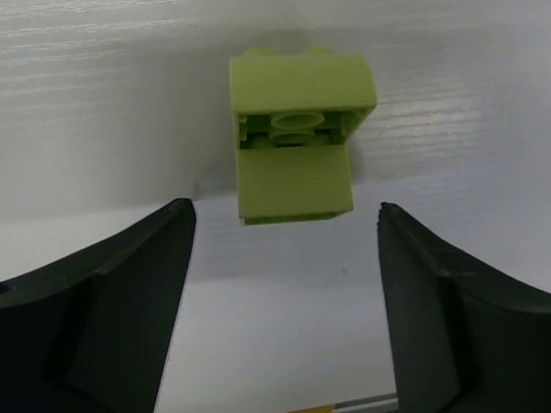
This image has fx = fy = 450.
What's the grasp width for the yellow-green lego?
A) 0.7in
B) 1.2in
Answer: B
